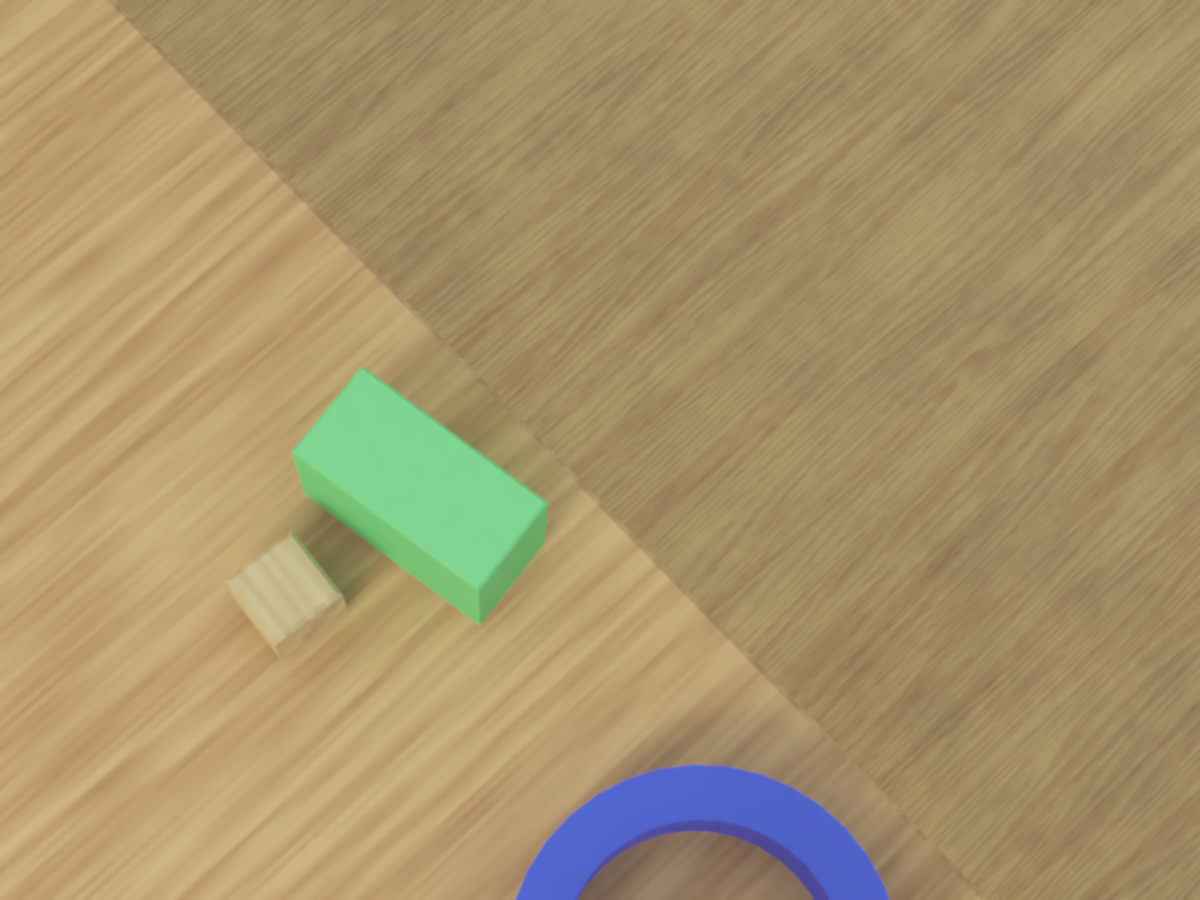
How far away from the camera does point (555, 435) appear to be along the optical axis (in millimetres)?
1344

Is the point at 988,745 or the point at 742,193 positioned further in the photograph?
the point at 742,193

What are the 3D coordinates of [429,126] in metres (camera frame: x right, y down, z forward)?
(-0.101, -0.192, 1.394)

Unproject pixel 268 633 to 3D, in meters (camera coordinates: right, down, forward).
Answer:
(-0.091, 0.050, 0.645)

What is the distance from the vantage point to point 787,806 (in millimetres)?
636

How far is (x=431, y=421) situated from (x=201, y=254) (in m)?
0.106

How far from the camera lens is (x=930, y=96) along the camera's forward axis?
1413 mm

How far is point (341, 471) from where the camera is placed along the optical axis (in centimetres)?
63.5

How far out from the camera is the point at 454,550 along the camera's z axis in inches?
24.80

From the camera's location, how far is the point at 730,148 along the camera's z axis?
4.586 feet

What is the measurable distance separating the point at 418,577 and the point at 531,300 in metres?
0.707

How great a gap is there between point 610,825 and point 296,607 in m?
0.105

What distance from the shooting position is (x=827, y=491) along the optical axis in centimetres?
134.1

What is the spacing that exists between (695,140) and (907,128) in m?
0.127

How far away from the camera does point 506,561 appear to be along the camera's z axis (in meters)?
0.637

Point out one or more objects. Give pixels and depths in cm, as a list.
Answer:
- box (421, 495): 63.4 cm

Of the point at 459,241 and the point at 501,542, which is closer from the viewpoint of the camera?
the point at 501,542

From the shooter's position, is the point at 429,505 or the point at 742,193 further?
the point at 742,193
